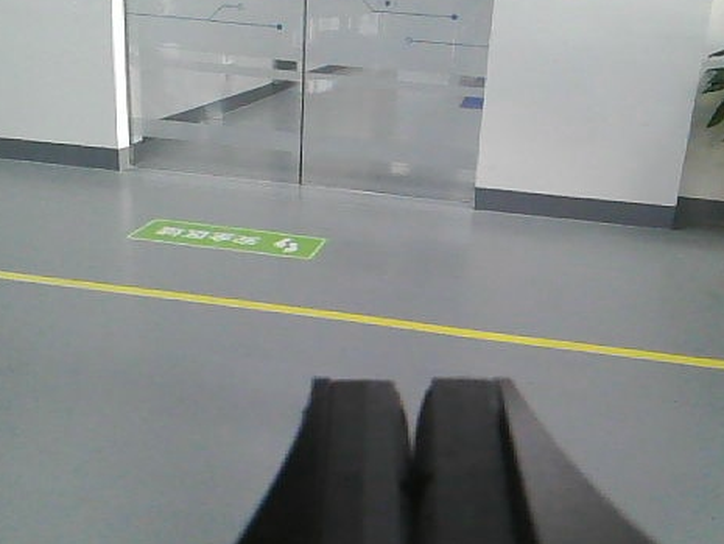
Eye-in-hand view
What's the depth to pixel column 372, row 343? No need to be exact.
2.2 m
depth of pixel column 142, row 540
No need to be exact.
1.5 m
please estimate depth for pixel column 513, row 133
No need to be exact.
3.5 m
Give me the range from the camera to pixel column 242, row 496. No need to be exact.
1.6 m
